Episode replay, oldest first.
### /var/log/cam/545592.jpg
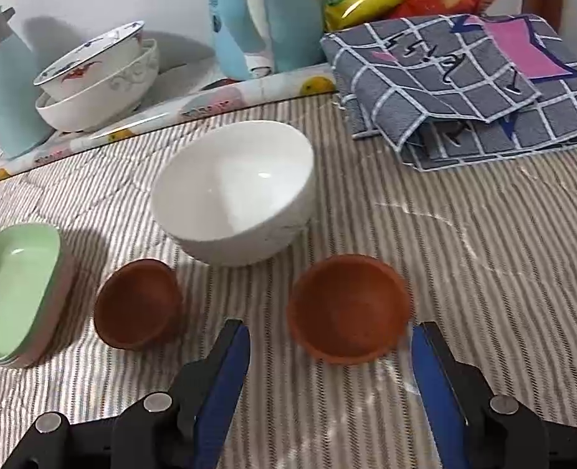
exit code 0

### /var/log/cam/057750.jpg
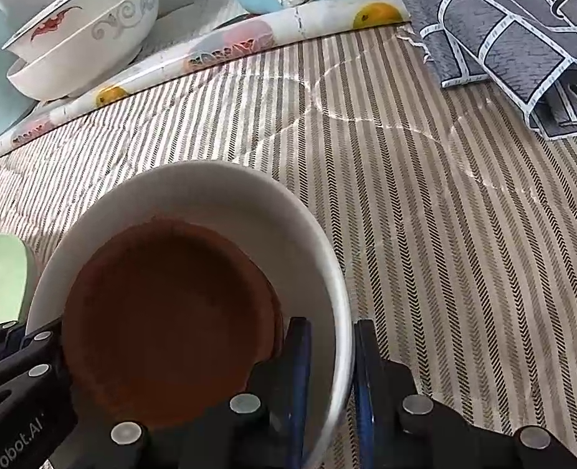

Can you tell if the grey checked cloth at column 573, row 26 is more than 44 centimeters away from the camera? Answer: No.
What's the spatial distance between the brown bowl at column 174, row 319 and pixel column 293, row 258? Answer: 4.8 centimeters.
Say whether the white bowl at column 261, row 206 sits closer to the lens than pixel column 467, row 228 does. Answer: Yes.
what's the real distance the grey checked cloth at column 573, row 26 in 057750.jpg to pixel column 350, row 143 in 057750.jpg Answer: 18.4 centimeters.
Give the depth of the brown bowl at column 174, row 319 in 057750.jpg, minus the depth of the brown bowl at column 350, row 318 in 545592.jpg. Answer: -10.5 centimeters.
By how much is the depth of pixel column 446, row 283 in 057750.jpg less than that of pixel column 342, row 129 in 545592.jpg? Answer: 20.4 centimeters.
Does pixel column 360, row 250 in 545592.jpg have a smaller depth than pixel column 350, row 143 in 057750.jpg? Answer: No.
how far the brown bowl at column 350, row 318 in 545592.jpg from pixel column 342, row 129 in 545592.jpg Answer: 20.6 centimeters.
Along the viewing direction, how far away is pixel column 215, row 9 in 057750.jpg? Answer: 38.5 centimeters.
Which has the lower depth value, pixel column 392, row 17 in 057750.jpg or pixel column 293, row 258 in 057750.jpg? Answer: Pixel column 293, row 258 in 057750.jpg.
